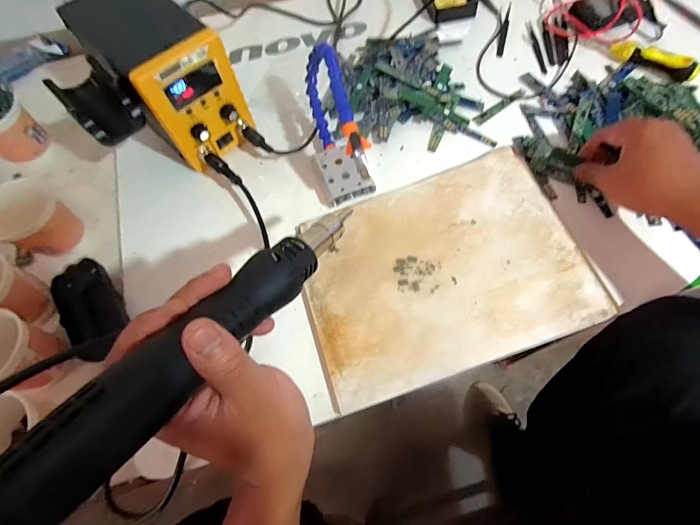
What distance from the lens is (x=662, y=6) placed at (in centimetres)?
53.5

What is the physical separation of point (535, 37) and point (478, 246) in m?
0.378

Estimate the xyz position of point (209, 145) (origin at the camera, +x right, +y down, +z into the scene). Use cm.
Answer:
(-16.1, -13.6, 44.6)

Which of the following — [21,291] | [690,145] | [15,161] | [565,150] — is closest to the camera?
[690,145]

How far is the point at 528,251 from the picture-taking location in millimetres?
391

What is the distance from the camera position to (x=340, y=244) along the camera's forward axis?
408 millimetres

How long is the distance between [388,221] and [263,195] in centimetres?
15.6

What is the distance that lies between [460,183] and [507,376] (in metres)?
0.724

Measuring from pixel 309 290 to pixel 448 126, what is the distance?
11.19 inches

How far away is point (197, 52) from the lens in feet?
1.243

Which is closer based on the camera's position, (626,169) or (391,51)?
(626,169)

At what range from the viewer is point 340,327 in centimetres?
37.0

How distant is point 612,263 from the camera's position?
1.301 ft

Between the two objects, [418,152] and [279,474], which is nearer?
[279,474]

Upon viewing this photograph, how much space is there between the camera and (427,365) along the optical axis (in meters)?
0.351

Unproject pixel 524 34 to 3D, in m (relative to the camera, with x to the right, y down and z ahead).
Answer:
(0.267, -0.347, 0.546)

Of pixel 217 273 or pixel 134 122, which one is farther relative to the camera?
pixel 134 122

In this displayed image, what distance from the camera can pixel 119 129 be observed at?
0.401 metres

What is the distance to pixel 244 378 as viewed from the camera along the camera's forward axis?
0.663ft

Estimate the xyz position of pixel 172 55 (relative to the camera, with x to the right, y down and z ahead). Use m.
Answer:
(-0.167, -0.197, 0.369)

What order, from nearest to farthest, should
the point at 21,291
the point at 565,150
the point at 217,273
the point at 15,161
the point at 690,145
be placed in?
1. the point at 217,273
2. the point at 690,145
3. the point at 21,291
4. the point at 565,150
5. the point at 15,161

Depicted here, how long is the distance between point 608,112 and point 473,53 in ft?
0.683

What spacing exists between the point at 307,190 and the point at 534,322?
296mm
